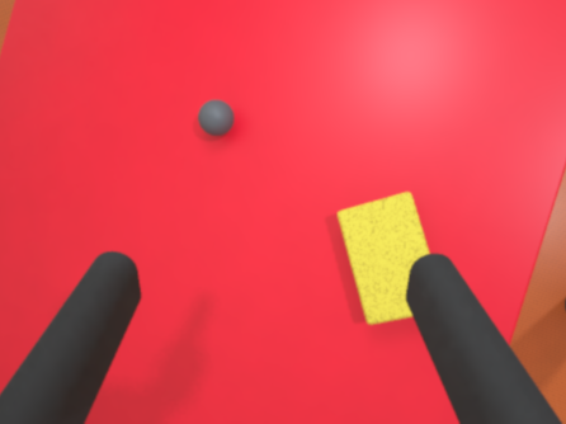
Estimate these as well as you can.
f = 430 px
Out of the sponge and the ball, the TCP is closer to the sponge.
With respect to the fingers, pixel (364, 230) is located on the right.
The gripper-frame move from the fingertips to pixel (527, 278) is 0.22 meters right, 0.15 meters down and 0.21 meters forward.
With the gripper as reference, pixel (185, 268) sits to the left.
In the pointing direction, the distance still to close between the jaws and pixel (185, 268) is 0.31 meters.
